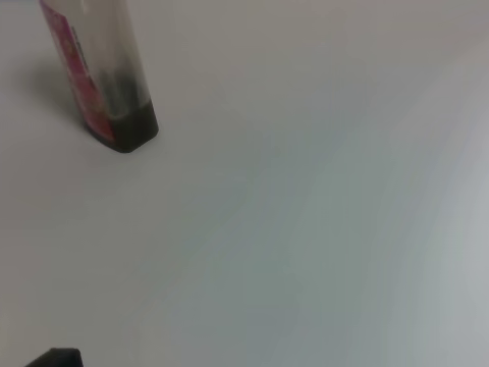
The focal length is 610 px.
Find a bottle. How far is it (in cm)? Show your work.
Position in the image: (98, 71)
Endpoints: (69, 81), (139, 58)
Apparent size = √((139 − 69)² + (81 − 58)²) = 74 px
Real size ≈ 5.4 cm
Depth = focal length × real size ÷ apparent size = 610 × 5.4 ÷ 74 = 44.5 cm
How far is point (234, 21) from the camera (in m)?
0.578
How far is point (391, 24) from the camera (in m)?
0.579
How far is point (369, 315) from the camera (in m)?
0.378
